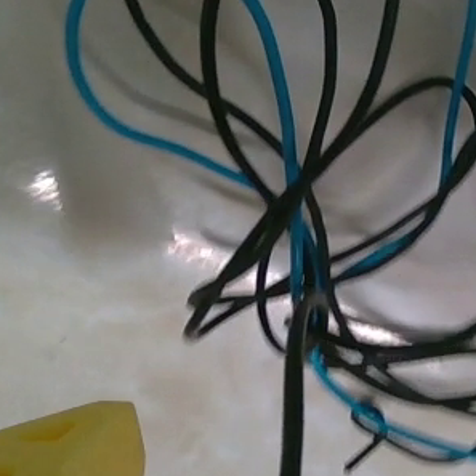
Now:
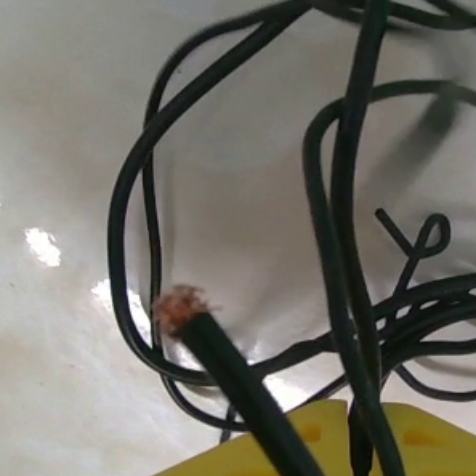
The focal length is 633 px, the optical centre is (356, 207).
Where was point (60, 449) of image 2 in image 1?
out of view
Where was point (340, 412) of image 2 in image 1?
on the gripper
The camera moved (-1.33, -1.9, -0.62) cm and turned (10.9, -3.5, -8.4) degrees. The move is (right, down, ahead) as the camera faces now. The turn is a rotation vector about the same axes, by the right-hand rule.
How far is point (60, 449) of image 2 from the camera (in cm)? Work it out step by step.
In image 1: out of view, so can't triangulate
Depth ~ 12.3 cm
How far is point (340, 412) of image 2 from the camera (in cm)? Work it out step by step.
In image 1: it moves with the camera, so can't triangulate
Depth ~ 8.8 cm
